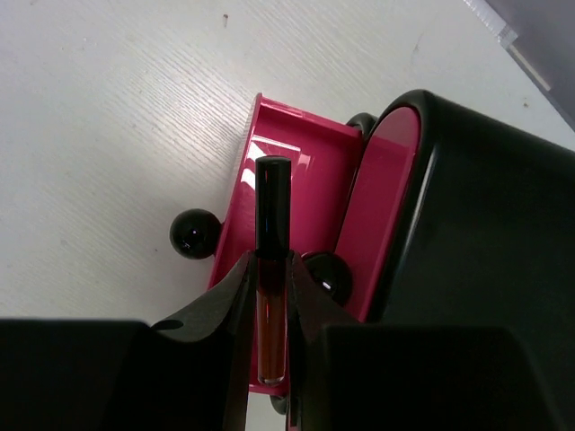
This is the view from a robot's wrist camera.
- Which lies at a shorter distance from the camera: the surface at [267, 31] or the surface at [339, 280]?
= surface at [339, 280]
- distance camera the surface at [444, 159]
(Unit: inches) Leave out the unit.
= 5.4
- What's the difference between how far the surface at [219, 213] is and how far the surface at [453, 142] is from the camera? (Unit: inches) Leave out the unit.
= 6.4
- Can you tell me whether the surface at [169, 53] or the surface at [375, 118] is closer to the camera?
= surface at [375, 118]
